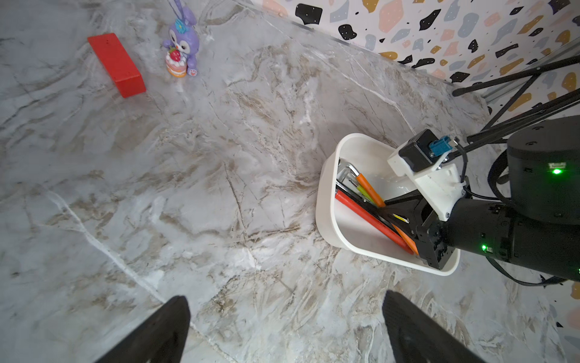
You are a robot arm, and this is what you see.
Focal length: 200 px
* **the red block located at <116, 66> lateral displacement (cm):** left 19
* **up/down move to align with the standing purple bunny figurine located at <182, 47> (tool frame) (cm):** up 12
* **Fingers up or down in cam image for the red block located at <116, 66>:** up
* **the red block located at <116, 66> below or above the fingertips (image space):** above
